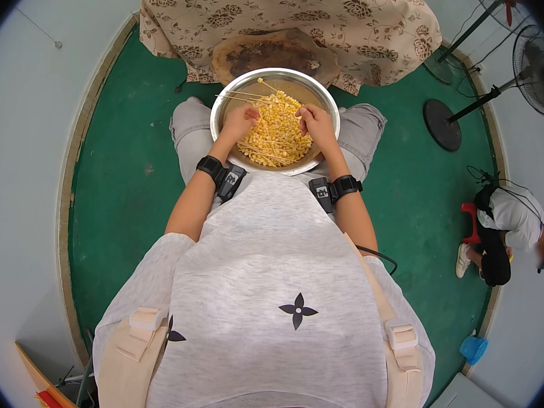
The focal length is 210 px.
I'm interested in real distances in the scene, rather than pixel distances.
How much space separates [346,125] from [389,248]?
79.4cm

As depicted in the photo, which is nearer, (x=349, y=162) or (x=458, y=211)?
(x=349, y=162)

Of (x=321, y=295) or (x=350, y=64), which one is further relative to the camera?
(x=350, y=64)

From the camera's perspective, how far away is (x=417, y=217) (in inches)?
40.16

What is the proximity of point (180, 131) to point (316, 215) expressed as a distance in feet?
1.412

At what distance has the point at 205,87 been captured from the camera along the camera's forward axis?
1048 mm

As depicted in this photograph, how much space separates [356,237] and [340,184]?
0.340 feet

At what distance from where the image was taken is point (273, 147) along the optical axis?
0.523 metres

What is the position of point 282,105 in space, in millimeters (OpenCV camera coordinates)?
(29, -268, 535)

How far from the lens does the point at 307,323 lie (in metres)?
0.175

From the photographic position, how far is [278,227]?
0.335 metres

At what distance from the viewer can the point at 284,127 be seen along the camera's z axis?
0.524 meters

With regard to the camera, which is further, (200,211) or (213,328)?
(200,211)

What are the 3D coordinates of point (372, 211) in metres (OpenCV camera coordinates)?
(0.525, 0.036, 1.018)

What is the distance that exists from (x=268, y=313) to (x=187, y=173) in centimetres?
39.9

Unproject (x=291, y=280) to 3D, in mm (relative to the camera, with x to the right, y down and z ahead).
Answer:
(20, 80, 211)

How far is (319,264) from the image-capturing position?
22.2 cm

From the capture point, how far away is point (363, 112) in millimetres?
527

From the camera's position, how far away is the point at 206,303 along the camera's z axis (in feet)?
0.547

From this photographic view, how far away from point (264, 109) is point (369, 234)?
415 millimetres

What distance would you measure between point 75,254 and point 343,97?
198.7cm

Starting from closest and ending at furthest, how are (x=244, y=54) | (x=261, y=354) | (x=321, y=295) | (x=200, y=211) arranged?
1. (x=261, y=354)
2. (x=321, y=295)
3. (x=200, y=211)
4. (x=244, y=54)

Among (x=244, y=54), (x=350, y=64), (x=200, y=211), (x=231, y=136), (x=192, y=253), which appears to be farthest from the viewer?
(x=350, y=64)
